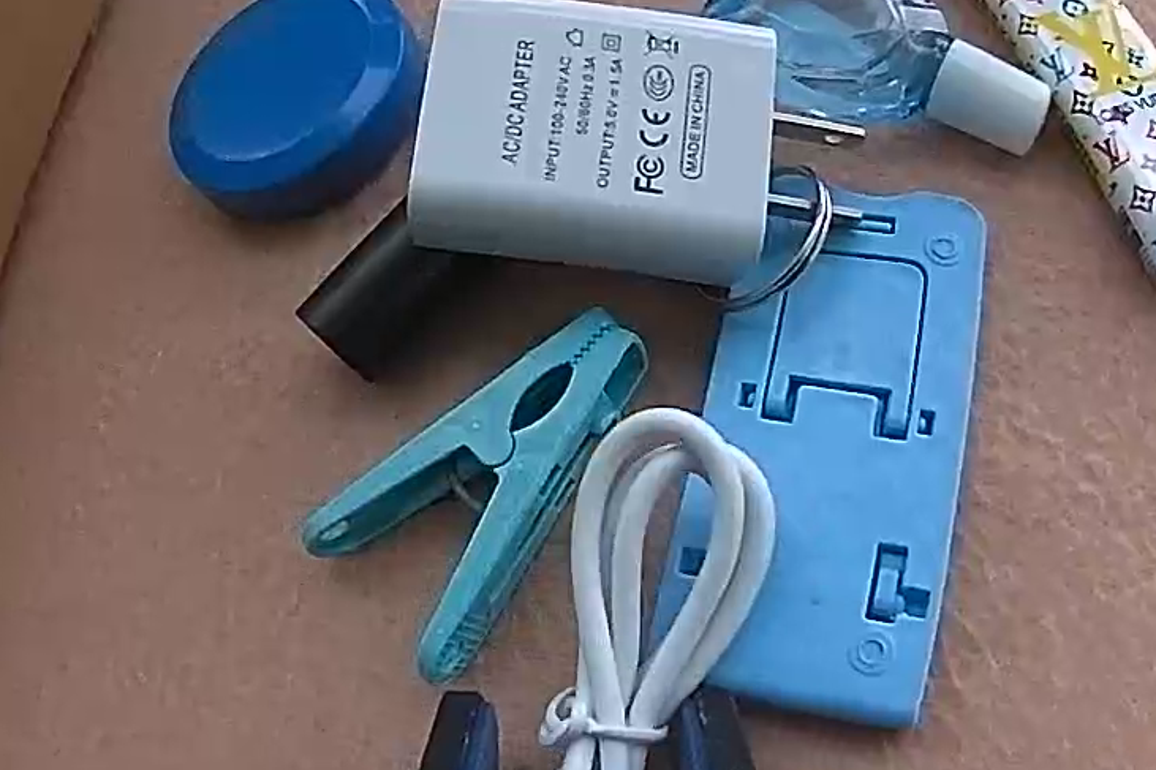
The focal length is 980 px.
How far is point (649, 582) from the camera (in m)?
0.132
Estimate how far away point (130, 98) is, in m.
0.188
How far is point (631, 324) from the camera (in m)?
0.145
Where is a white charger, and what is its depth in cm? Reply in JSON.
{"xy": [582, 130], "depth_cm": 12.0}
